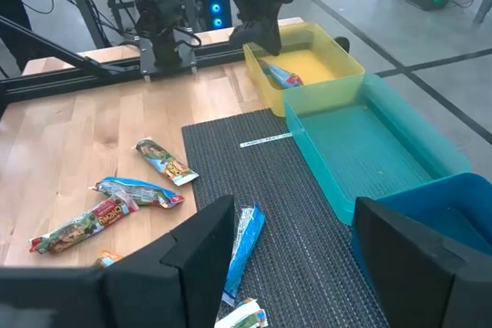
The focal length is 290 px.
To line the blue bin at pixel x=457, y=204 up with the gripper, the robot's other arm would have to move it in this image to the left.
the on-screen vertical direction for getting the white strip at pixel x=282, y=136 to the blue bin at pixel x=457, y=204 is down
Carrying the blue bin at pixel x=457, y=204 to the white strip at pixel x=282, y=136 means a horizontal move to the left in the frame.
